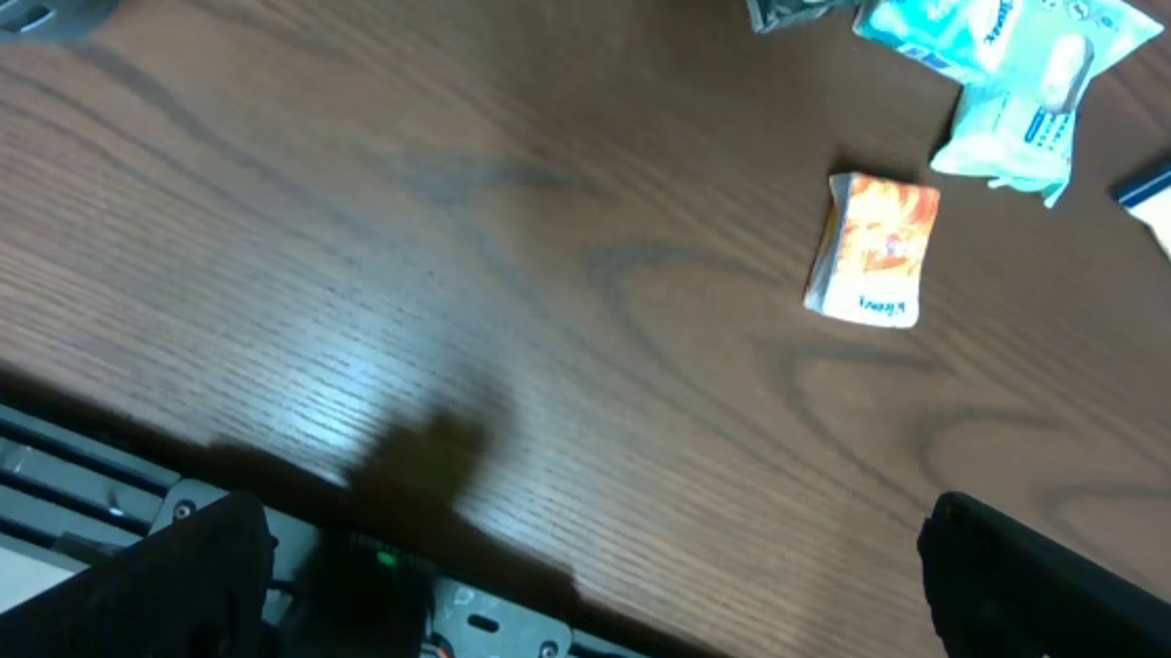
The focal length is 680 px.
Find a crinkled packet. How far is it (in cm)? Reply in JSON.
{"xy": [884, 213], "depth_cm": 33.3}
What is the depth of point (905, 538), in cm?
38.5
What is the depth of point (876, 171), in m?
0.37
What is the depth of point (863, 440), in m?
0.38
